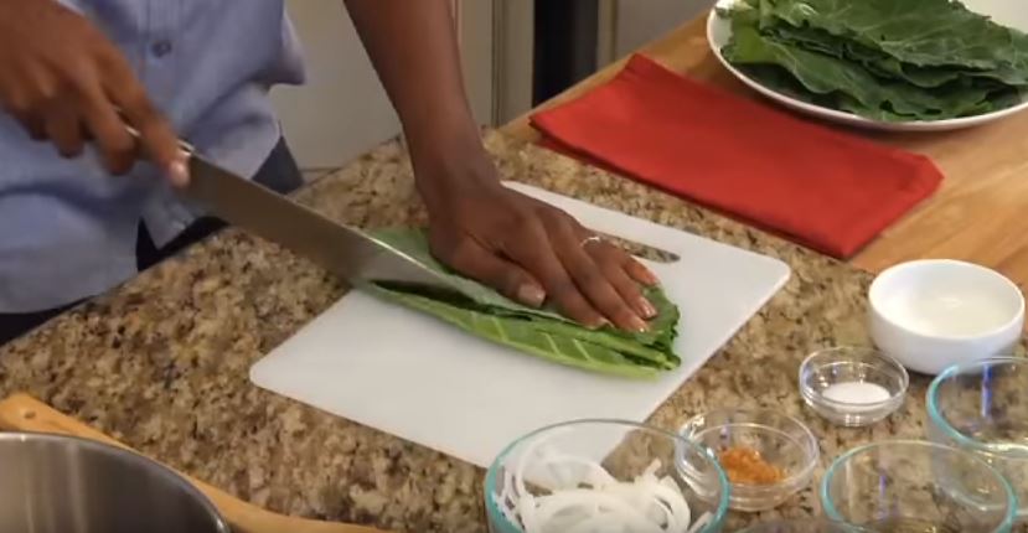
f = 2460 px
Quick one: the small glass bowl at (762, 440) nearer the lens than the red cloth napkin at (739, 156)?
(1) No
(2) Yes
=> (2) Yes
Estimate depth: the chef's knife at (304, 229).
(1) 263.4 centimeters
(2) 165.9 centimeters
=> (2) 165.9 centimeters
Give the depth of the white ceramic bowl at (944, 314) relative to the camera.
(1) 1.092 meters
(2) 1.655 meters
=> (2) 1.655 meters
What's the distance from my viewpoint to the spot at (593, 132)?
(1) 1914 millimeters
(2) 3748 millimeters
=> (1) 1914 millimeters
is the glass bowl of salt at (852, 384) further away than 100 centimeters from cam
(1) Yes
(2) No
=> (1) Yes
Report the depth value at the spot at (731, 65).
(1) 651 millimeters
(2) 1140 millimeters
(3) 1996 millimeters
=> (3) 1996 millimeters
